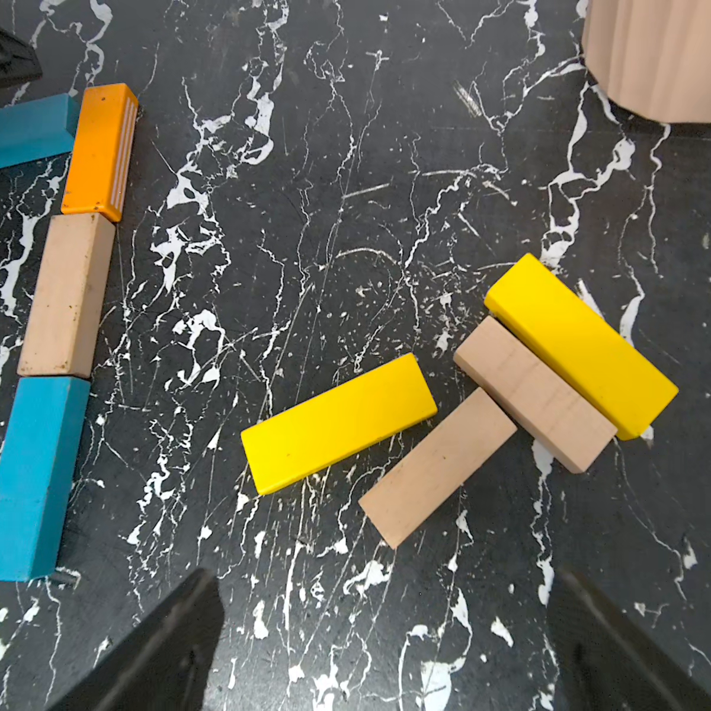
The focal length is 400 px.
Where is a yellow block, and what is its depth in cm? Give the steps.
Pixel: (364, 410)
Edges: (250, 465), (425, 382)
Apparent span = sqrt((425 - 250)^2 + (465 - 382)^2) = 194 px
True span ≈ 9.0 cm
Distance = focal length * true span / apparent span = 400 * 9.0 / 194 = 18.6 cm
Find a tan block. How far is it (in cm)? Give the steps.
Pixel: (64, 317)
Edges: (53, 375), (87, 213)
Apparent span = sqrt((87 - 53)^2 + (375 - 213)^2) = 166 px
True span ≈ 8.9 cm
Distance = focal length * true span / apparent span = 400 * 8.9 / 166 = 21.4 cm
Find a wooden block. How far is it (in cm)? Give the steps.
Pixel: (475, 428)
Edges: (375, 526), (499, 407)
Apparent span = sqrt((499 - 375)^2 + (526 - 407)^2) = 172 px
True span ≈ 7.5 cm
Distance = focal length * true span / apparent span = 400 * 7.5 / 172 = 17.4 cm
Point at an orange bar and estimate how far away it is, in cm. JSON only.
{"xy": [103, 139], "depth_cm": 24.4}
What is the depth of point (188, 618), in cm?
7.4
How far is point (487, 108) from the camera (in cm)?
24.6
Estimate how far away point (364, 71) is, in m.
0.26
